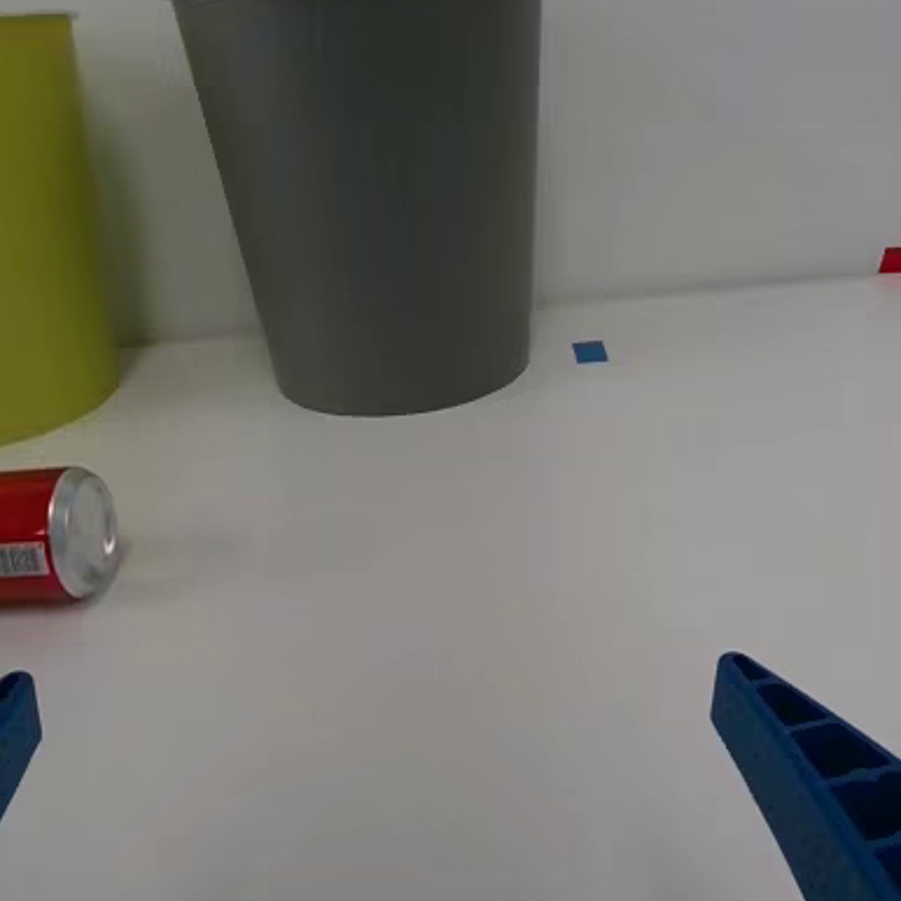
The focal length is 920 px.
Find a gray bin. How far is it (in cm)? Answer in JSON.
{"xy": [379, 166], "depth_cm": 44.3}
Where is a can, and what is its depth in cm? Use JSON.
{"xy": [19, 533], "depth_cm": 34.1}
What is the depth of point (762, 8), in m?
0.58
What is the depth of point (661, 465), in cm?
41.8
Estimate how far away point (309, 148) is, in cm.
44.3
